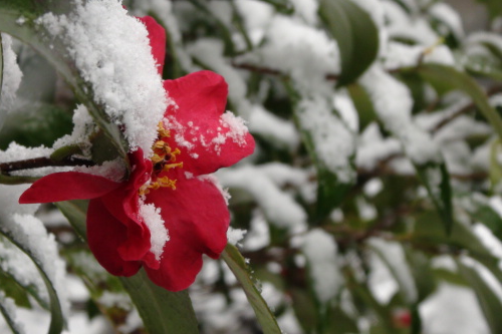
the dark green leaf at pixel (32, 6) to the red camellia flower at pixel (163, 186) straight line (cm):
7
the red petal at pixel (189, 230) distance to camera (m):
0.25
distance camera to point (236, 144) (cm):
26
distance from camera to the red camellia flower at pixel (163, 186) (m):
0.26
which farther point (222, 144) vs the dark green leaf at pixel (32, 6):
point (222, 144)
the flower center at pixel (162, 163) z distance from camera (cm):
25
